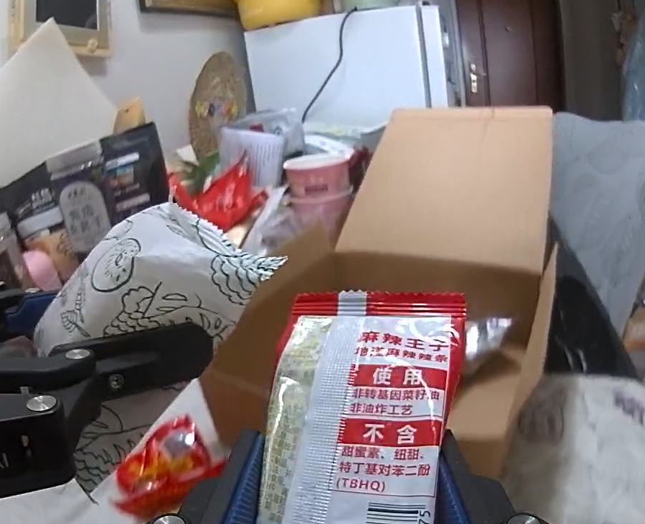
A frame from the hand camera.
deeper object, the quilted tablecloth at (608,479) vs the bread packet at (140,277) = the quilted tablecloth
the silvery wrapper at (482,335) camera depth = 378 millimetres
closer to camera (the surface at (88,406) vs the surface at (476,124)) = the surface at (88,406)
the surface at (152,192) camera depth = 515 millimetres
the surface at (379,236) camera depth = 487 millimetres
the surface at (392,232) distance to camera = 483 millimetres
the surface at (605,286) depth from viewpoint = 570 millimetres
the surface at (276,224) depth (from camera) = 511 millimetres
